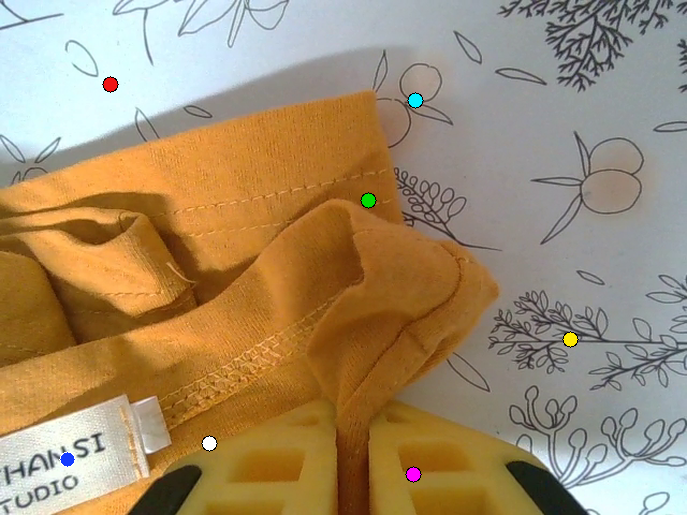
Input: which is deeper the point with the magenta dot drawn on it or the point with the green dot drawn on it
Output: the point with the green dot drawn on it
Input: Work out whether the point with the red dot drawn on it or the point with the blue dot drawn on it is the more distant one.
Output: the point with the red dot drawn on it
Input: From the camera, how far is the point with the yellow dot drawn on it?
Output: 3.5 inches
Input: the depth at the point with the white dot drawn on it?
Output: 3.4 inches
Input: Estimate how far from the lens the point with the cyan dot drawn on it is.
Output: 3.4 inches
